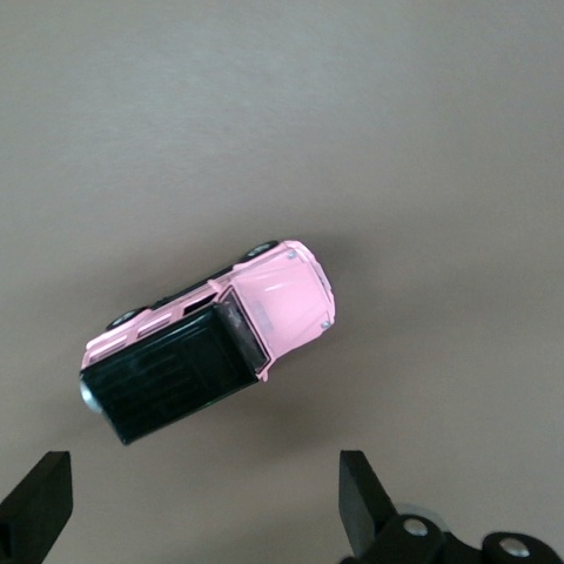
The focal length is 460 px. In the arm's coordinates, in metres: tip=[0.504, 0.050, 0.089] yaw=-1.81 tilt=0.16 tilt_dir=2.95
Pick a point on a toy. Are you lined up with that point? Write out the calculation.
Toy: at (175, 355)
Where the gripper would land: (211, 403)
Error right in the image ≈ -0.015 m
Error up in the image ≈ 0.023 m
Image right, in the arm's axes = (cos(yaw), sin(yaw)) = (cos(-1.81), sin(-1.81)) = (-0.237, -0.972)
Image up, in the arm's axes = (-sin(yaw), cos(yaw)) = (0.972, -0.237)
Move = error right · image right + error up · image up = -0.015 · (-0.237, -0.972) + 0.023 · (0.972, -0.237) = (0.026, 0.009) m
New position = tip + move = (0.504, 0.050) + (0.026, 0.009) = (0.530, 0.059) m
Distance to move = √(0.026² + 0.009²) = 0.028 m
Lined up (within 0.02 m)? 0.028 ≥ 0.02, so no
